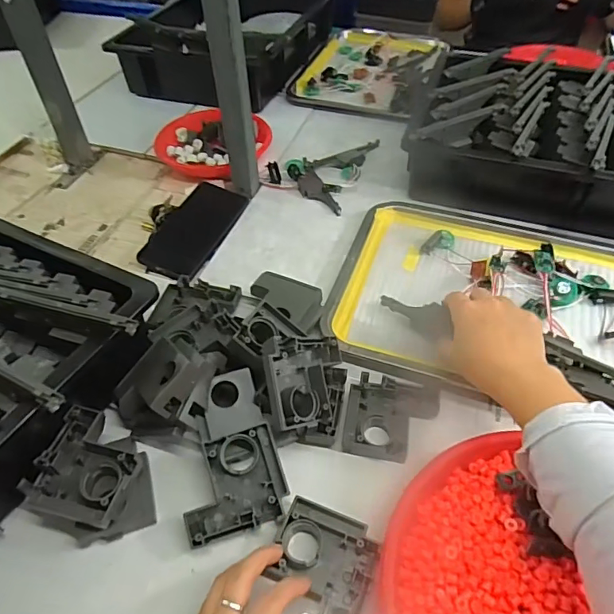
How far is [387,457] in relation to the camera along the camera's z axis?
41.0cm

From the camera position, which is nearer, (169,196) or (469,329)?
(469,329)

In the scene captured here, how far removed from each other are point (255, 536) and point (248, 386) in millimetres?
122

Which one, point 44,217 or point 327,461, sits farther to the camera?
point 44,217

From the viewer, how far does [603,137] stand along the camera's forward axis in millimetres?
562

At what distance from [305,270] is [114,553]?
0.351 metres

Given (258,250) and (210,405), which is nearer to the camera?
(210,405)

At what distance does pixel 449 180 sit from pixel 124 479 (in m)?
0.559

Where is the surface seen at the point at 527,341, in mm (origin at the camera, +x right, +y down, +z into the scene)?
(177, 28, 378)

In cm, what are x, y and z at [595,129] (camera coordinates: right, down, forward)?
(35.1, -21.7, 57.5)

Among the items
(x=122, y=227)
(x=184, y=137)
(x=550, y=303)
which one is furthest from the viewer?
(x=184, y=137)

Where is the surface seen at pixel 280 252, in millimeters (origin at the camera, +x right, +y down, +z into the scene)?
(-34, -70, 603)

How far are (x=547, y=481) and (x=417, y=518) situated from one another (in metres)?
0.106

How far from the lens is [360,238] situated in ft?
1.980

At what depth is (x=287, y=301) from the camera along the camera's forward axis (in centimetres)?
49.6

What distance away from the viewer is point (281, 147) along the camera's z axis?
2.520ft

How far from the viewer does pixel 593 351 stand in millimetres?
491

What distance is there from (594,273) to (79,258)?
0.581 m

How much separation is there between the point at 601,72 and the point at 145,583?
2.748 feet

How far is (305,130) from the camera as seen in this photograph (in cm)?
80.3

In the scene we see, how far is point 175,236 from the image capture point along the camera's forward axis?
62.9 cm

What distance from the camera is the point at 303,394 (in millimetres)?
417

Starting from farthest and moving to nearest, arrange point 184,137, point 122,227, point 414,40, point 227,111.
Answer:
point 414,40, point 184,137, point 122,227, point 227,111
